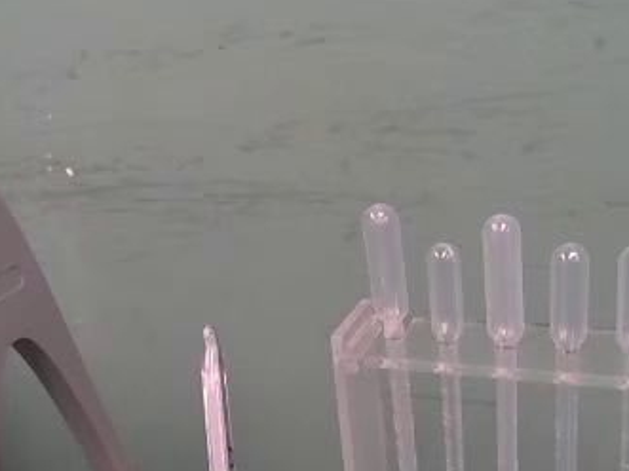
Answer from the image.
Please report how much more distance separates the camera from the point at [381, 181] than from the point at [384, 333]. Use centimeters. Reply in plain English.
Subtracting the depth of the point at [384, 333] from that of the point at [381, 181] gives 30.8cm.
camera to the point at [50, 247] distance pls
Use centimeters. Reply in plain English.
The distance from the camera to the point at [50, 247] comes out to 80.2cm.
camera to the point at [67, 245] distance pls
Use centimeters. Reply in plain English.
Measured from the camera, the point at [67, 245] is 79.1cm away.
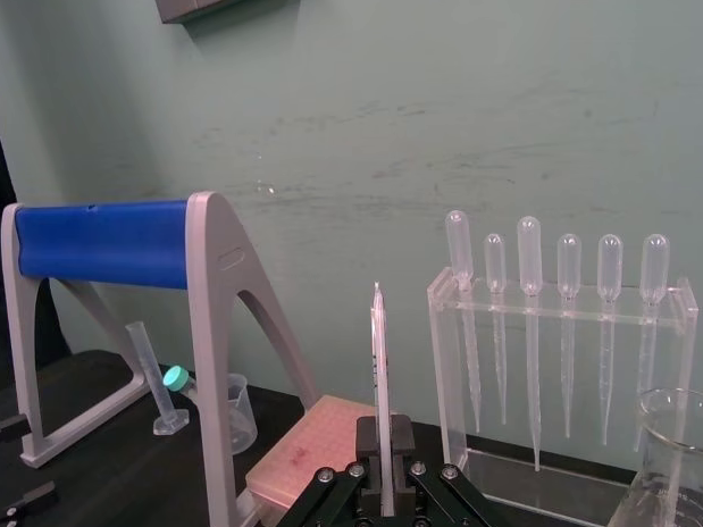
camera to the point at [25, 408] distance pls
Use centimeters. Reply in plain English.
The distance from the camera to the point at [25, 408] comes out to 46.4cm.
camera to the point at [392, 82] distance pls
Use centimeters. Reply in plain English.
Measured from the camera, the point at [392, 82] is 60.5cm away.
